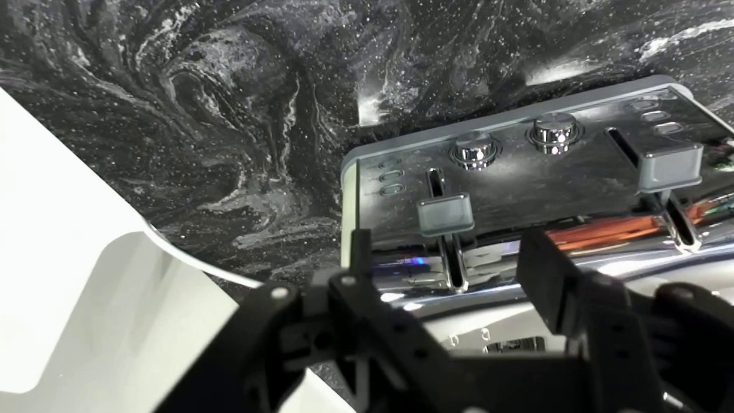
which of the surface at 233,272 and the surface at 28,234 does the camera see from farther away
(a) the surface at 233,272
(b) the surface at 28,234
b
How much extra depth does the surface at 133,169 have over the surface at 480,256?
(a) 13 cm
(b) 1 cm
(c) 6 cm
(d) 3 cm
a
The surface at 409,14 is how far from the camera?
(a) 16 cm
(b) 31 cm
b
